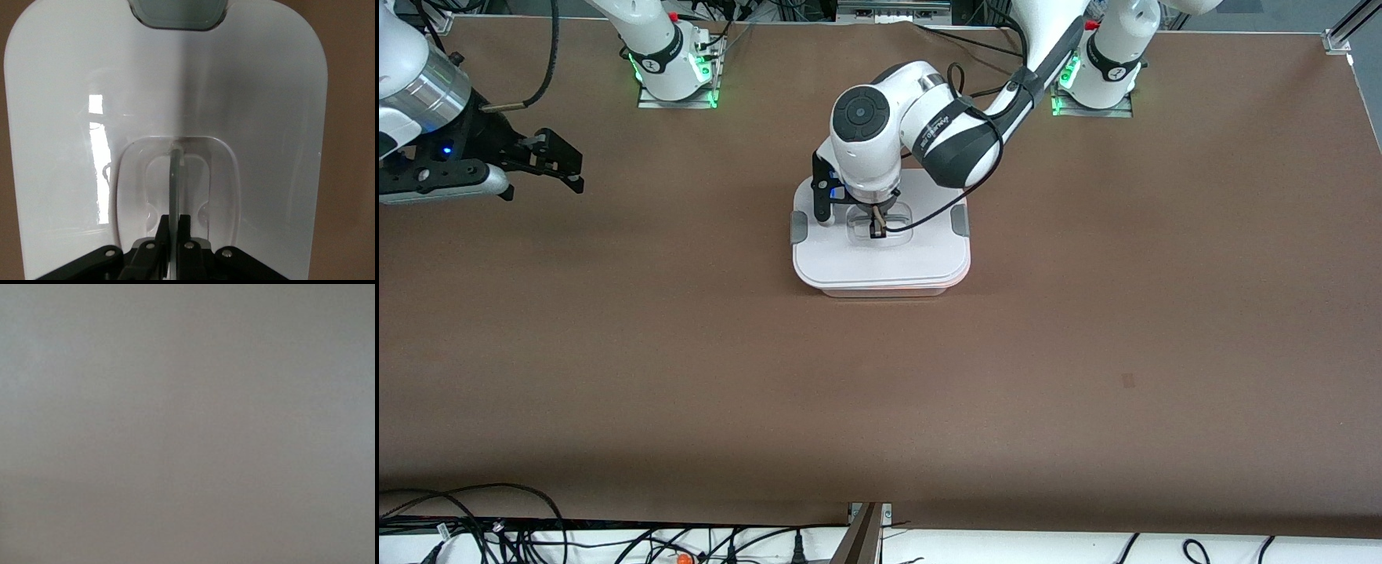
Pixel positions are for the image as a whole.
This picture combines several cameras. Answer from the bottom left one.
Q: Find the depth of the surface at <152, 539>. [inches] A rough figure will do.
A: About 23 inches
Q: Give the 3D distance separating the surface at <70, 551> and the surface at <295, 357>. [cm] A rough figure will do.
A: About 37 centimetres
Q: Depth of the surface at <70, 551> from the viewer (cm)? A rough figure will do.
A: About 58 centimetres
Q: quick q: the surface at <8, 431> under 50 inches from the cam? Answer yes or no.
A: Yes
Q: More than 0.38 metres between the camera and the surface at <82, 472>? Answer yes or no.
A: Yes
